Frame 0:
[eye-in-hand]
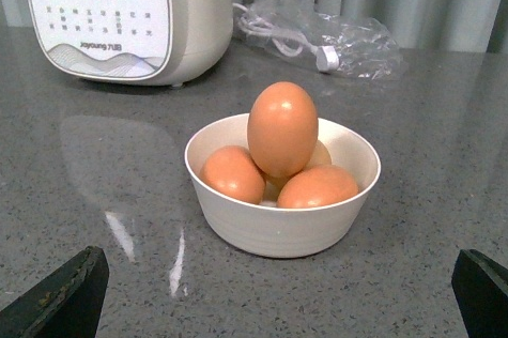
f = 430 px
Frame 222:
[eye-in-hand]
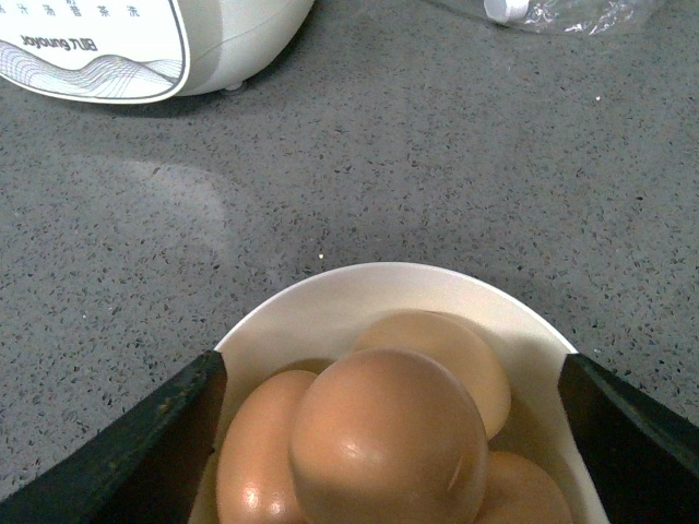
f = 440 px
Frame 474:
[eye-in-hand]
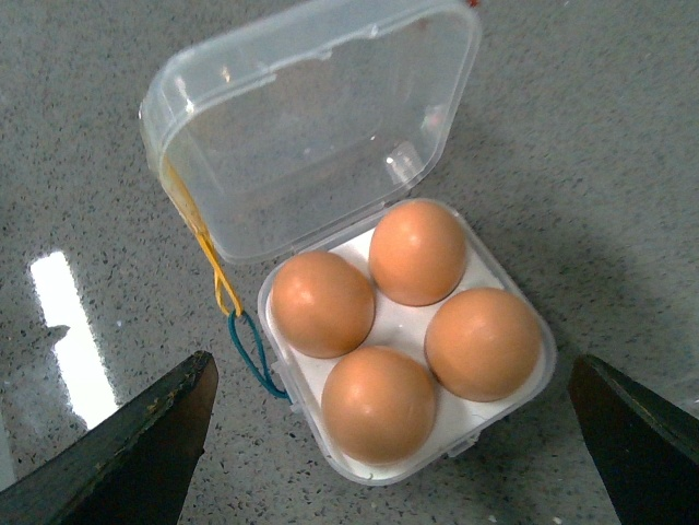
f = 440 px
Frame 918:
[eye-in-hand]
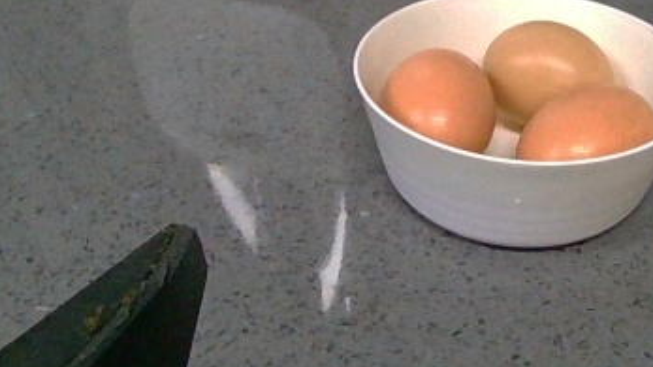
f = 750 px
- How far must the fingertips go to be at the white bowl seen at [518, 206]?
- 5.2 in
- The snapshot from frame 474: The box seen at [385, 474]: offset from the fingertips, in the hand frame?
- Right by 0.2 in; down by 2.7 in; forward by 0.8 in
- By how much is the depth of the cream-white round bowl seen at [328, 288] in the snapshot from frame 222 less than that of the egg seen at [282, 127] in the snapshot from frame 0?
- 4.1 in
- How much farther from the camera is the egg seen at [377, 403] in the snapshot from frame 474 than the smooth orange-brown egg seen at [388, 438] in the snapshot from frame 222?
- 2.6 in
